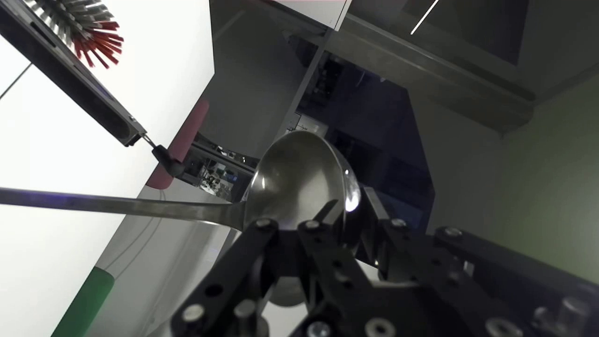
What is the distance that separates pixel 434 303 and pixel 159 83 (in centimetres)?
104.3

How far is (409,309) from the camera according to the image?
0.263 feet

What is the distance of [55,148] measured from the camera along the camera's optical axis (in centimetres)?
67.0

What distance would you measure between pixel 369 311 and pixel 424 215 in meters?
4.02

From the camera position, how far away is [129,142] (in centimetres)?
24.6

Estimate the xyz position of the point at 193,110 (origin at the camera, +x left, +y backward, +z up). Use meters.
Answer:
(0.453, -1.434, 0.257)

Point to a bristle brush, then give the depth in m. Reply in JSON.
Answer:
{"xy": [96, 40], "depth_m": 0.299}

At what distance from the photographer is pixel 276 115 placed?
229.4 centimetres

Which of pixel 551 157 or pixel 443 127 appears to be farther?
pixel 443 127

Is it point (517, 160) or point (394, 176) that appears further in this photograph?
point (394, 176)

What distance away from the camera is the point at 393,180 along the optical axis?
12.592ft

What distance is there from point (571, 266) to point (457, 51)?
1894 millimetres

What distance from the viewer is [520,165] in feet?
8.42

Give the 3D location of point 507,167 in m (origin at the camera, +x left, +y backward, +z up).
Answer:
(-1.797, -2.700, 0.002)

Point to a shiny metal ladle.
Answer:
[294,177]

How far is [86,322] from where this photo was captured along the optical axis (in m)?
1.35

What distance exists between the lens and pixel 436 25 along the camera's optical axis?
2974 mm

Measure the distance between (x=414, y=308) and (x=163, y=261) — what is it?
2.22 metres

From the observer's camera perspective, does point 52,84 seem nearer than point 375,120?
Yes
